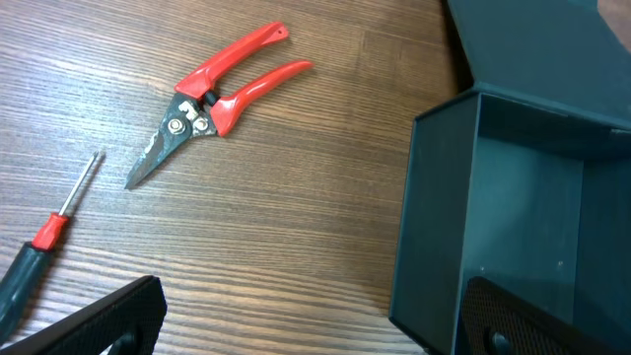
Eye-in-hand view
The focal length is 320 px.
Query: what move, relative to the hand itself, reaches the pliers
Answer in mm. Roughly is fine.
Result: You'd move 86 millimeters left, 9 millimeters up and 169 millimeters forward.
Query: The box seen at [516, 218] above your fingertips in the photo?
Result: Yes.
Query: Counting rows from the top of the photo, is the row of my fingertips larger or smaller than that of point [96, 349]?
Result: The row number is smaller for the fingertips.
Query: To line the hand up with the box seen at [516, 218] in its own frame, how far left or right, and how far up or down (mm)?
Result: Aligning the claw with the box seen at [516, 218] in the gripper's own frame takes 193 millimeters right and 97 millimeters down.
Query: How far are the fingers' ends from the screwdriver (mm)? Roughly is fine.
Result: The screwdriver is 225 millimeters away.
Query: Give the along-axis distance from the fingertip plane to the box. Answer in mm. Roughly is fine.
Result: I'd say 188 millimeters.
